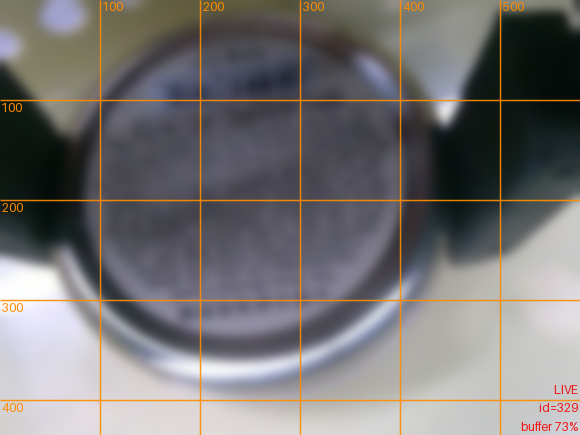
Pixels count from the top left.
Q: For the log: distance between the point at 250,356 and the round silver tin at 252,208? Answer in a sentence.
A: The segment joining the point at 250,356 and the round silver tin at 252,208 has a length of 0.026 metres.
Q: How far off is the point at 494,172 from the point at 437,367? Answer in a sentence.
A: A string stretched from the point at 437,367 to the point at 494,172 would measure 0.058 metres.
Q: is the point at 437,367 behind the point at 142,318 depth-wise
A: Yes.
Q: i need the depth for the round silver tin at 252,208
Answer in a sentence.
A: The z-distance from the camera to the round silver tin at 252,208 is 0.092 metres.
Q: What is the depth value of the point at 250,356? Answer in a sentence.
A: Relative to the camera, the point at 250,356 sits at a depth of 0.084 metres.
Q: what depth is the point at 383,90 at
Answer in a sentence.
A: The point at 383,90 sits 0.097 metres from the camera.
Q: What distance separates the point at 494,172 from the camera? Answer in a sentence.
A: From the viewpoint of this photo, the point at 494,172 is 0.082 metres away.
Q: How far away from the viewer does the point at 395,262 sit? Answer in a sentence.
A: The camera sees the point at 395,262 at a depth of 0.088 metres.
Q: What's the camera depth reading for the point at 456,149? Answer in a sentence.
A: The point at 456,149 is at a depth of 0.095 metres.
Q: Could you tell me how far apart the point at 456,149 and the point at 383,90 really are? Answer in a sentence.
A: The Euclidean distance from the point at 456,149 to the point at 383,90 measures 0.018 metres.
